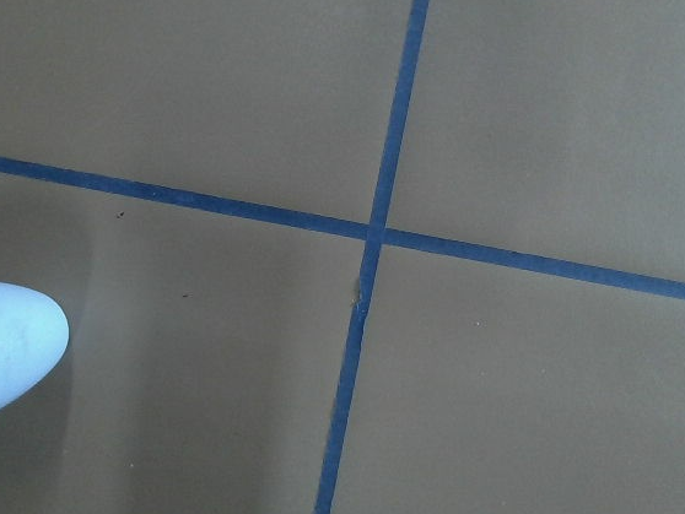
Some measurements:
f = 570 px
Question: I'd like to know the distance between pixel (264, 196) and pixel (128, 472). (in centimeters)
Answer: 19.3

Question: Find the depth of pixel (559, 69). (in centimeters)
Answer: 35.0

Question: Say the depth of pixel (128, 472). (in centimeters)
Answer: 35.7

Question: Can you tell how far pixel (149, 426) is from the camera? (in centimeters)
Answer: 35.7

